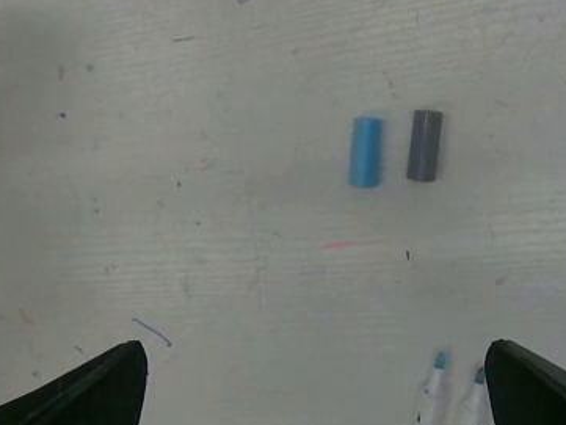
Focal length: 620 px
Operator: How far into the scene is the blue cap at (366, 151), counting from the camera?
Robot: About 270mm
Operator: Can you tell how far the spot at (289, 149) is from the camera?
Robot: About 284mm
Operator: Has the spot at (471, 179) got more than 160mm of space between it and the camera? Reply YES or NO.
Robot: YES
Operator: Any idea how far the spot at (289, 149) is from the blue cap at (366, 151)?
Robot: About 36mm
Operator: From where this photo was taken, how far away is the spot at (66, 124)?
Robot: About 305mm
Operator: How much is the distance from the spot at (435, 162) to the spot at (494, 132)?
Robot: About 29mm
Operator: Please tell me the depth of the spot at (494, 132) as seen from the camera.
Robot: About 264mm
